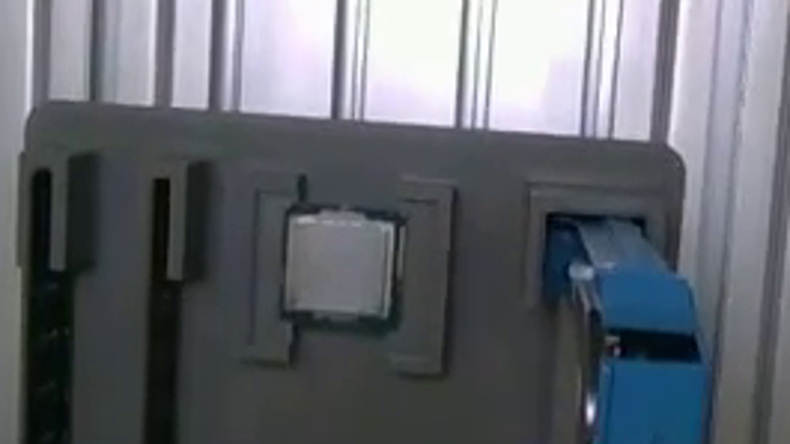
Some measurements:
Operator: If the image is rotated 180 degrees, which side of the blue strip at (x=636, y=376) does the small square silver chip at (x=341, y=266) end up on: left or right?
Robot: right
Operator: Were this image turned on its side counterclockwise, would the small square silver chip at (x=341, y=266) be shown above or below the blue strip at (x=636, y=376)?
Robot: below
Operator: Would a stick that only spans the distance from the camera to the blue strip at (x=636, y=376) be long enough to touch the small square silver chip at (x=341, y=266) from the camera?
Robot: no
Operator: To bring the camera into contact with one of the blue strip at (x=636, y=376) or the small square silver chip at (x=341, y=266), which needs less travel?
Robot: the blue strip
